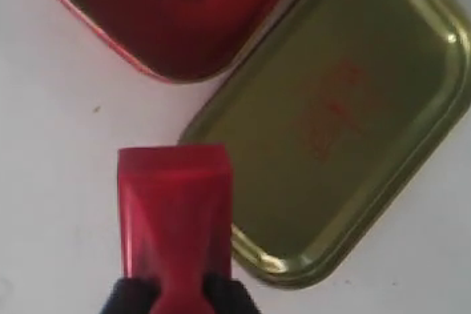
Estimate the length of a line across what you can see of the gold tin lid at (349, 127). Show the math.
Actual span ~ 8.3 cm
Edge pixels: (257, 47), (407, 177)
Span in pixels = sqrt((407 - 257)**2 + (177 - 47)**2) = 198 px
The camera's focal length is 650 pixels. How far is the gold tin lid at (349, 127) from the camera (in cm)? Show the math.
Distance = focal length * actual span / span in pixels = 650 * 8.3 / 198 = 27.2 cm
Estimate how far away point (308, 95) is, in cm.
26.4
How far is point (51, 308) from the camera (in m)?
0.246
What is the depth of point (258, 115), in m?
0.259
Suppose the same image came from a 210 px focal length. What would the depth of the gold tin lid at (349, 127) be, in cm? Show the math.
Distance = focal length * actual span / span in pixels = 210 * 8.3 / 198 = 8.8 cm
